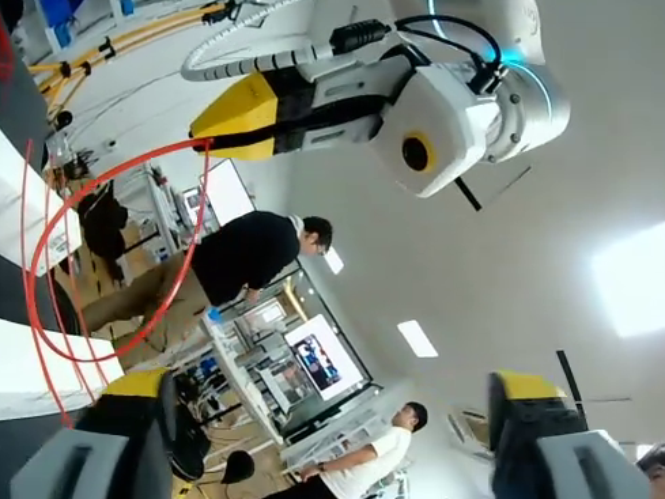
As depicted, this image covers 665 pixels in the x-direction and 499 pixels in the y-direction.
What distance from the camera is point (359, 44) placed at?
119 millimetres

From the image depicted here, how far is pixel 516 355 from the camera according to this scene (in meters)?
1.990

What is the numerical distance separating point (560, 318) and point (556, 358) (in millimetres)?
389

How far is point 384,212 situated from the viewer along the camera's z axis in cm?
295.7

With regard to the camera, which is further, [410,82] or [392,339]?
[392,339]

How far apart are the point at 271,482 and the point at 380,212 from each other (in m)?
3.453

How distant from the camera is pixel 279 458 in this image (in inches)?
140.61

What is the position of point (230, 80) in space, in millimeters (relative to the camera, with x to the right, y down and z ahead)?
(-1031, -1708, 2410)

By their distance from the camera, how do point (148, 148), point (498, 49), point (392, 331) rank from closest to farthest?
point (498, 49) < point (148, 148) < point (392, 331)

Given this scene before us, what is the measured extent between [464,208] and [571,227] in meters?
0.864

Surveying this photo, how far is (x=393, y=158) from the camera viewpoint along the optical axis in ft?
0.614

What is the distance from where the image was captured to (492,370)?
2.352 m

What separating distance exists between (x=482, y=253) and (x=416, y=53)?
6.935 feet

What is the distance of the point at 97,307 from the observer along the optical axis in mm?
1079

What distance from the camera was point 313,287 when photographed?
20.463ft

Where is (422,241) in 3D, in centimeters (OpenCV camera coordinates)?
(84.0, -7.7, 259.6)

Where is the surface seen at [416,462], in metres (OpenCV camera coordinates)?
(1.405, 3.550, 3.648)

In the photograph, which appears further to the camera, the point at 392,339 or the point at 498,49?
the point at 392,339

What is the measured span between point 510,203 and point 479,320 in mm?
1211

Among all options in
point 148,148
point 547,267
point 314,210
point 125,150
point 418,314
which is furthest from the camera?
point 314,210

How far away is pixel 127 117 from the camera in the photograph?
1943mm

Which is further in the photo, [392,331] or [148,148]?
[392,331]

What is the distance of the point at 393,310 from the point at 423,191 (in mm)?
3814
